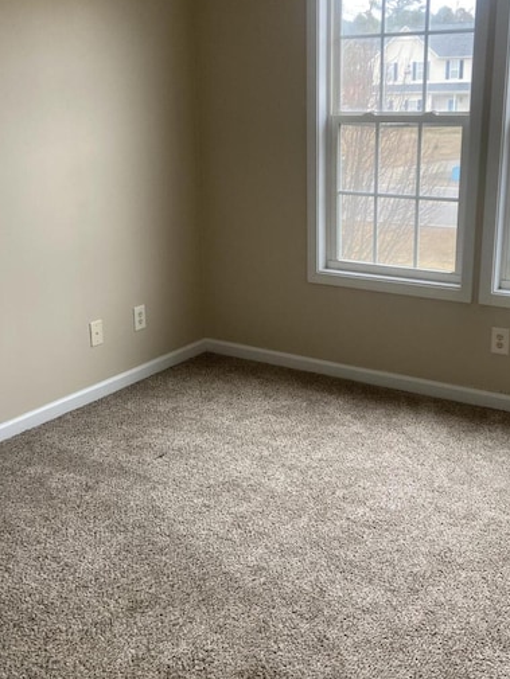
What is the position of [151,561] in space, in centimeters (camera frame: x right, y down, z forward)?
(-33, 71, 269)

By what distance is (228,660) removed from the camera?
2.22 meters

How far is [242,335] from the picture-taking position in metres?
4.61

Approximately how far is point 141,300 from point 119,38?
1268 mm

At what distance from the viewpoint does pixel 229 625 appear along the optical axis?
7.75ft

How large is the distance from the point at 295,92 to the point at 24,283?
1589mm

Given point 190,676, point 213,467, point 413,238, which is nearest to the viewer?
point 190,676

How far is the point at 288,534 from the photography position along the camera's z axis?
2.83 meters

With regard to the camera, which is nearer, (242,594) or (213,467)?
(242,594)

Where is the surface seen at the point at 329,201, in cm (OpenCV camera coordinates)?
(37, -69, 415)

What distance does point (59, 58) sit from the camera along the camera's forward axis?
3.62 metres

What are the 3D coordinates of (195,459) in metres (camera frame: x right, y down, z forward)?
(-0.24, 0.49, 3.41)

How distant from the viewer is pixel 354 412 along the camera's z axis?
3.84 m

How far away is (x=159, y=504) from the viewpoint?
3.04 meters

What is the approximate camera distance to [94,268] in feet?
13.0

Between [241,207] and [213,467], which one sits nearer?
[213,467]

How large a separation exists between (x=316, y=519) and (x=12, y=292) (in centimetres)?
165

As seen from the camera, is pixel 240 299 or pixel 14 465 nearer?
pixel 14 465

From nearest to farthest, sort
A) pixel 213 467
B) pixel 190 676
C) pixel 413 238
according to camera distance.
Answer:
pixel 190 676 < pixel 213 467 < pixel 413 238

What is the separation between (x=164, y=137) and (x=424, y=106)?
1.31m

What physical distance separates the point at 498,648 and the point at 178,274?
2.77m

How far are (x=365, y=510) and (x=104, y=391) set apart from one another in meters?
1.64

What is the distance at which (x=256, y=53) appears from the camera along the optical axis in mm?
4133
